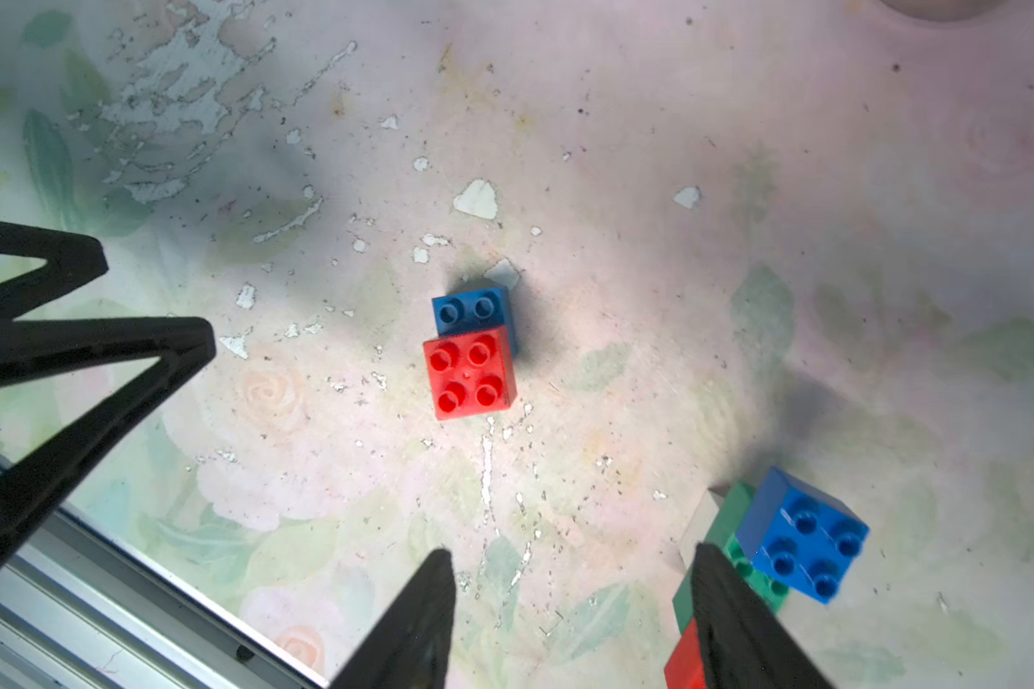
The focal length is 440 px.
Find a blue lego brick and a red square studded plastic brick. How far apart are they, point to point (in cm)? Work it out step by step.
Blue lego brick: at (799, 532), depth ~ 15.2 cm
Red square studded plastic brick: at (468, 360), depth ~ 17.6 cm
Gap across the image ~ 13.2 cm
Depth gap = 17.6 - 15.2 = 2.4 cm
Straight-line distance = sqrt(gap across the image**2 + depth gap**2) = sqrt(13.2**2 + 2.4**2) = 13.4 cm
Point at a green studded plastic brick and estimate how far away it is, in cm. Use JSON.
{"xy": [734, 510], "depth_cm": 18.6}
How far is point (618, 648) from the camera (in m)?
0.227
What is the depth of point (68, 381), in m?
0.228
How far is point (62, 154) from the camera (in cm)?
22.1
